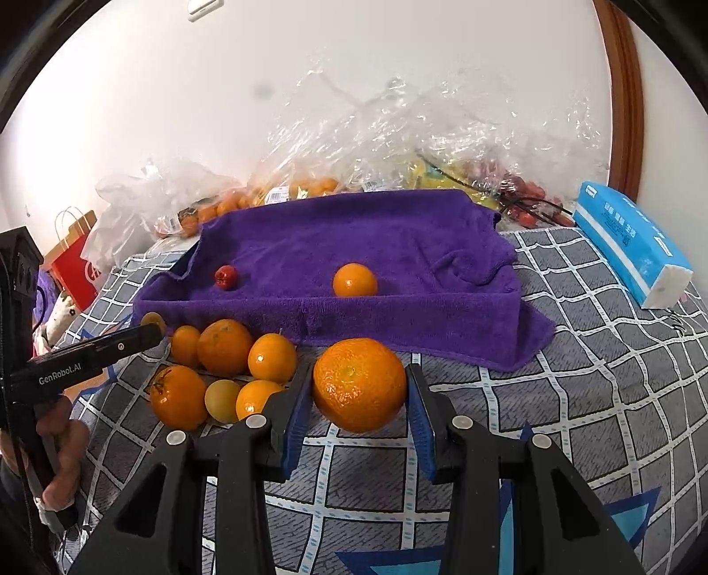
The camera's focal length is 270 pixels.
[request] Find out if point (175, 468) is farther than 20mm from the camera
True or false?
[reply] True
[request] Is it the case that point (202, 430) is closer to the camera than point (208, 135)? True or false?
[reply] True
[request] i need the depth for point (273, 311)
[reply] 176mm
[request] If you stretched a string from point (175, 468) straight to point (468, 334), how long would it be?
[reply] 157mm
[request] Which one is farther, camera-wise: point (468, 334) or point (318, 514)?
[reply] Point (468, 334)
[request] How far off is point (395, 143) from whoever took this picture?
[reply] 341mm
[request] Please determine how far apart point (208, 135) and point (395, 143) are.
[reply] 392mm
